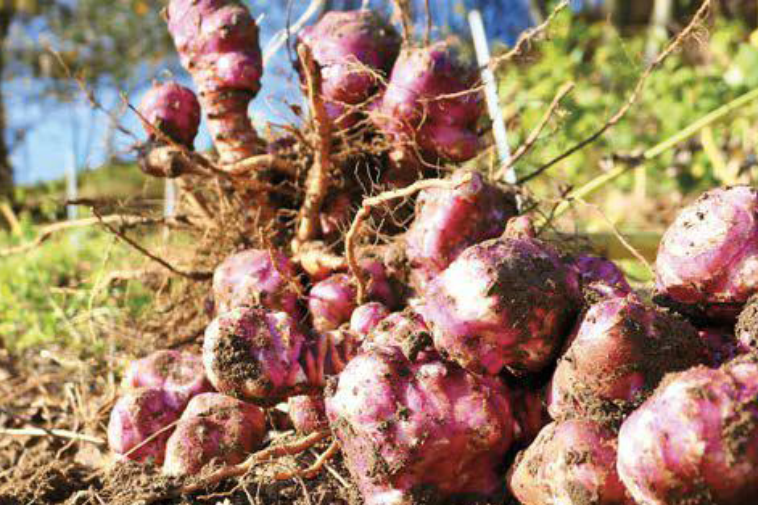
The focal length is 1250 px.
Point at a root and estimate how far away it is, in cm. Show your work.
Position in the image: (321, 150)
Edges: (308, 47), (313, 238)
Size in the image = √((313 - 308)² + (238 - 47)²) = 191 px
Physical size ≈ 11.0 cm
Depth = focal length × physical size / size in the image = 1250 × 11.0 / 191 = 72.0 cm
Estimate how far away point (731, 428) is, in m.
0.480
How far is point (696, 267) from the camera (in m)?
0.554
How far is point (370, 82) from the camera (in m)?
0.722
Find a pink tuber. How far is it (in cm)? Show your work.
Position in the image: (417, 428)
Edges: (327, 407), (507, 449)
Size in the image = √((507 - 327)² + (449 - 407)²) = 185 px
Physical size ≈ 8.3 cm
Depth = focal length × physical size / size in the image = 1250 × 8.3 / 185 = 56.1 cm
